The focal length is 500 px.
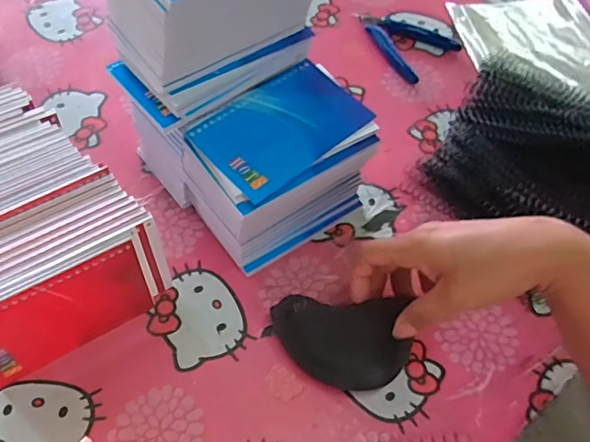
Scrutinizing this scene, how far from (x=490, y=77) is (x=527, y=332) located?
0.836ft

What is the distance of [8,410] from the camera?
329 mm

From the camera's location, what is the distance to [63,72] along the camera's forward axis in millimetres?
524

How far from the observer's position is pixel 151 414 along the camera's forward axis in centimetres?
34.6

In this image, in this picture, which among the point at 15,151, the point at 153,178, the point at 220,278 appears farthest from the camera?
the point at 153,178

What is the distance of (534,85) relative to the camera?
22.48 inches

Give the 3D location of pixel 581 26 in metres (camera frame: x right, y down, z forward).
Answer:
(0.327, -0.223, 0.671)

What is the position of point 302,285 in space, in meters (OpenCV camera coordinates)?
(0.004, 0.056, 0.427)

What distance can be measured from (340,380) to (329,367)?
1.3cm

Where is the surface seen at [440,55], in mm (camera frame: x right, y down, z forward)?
(157, -181, 613)

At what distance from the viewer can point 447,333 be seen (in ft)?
1.399

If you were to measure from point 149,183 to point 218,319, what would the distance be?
0.151 metres

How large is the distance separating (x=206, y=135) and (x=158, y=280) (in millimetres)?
119

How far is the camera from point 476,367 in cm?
41.3

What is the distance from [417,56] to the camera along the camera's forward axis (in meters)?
0.605

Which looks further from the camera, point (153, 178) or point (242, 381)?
point (153, 178)

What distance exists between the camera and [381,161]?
0.518 m

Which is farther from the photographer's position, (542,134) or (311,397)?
(542,134)

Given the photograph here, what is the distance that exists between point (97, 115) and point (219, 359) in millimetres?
282

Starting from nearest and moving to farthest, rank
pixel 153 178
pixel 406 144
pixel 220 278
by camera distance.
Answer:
pixel 220 278 → pixel 153 178 → pixel 406 144

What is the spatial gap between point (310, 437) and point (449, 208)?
0.240 m

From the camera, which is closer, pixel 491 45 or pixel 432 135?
pixel 432 135

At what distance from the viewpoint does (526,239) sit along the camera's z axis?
318 mm
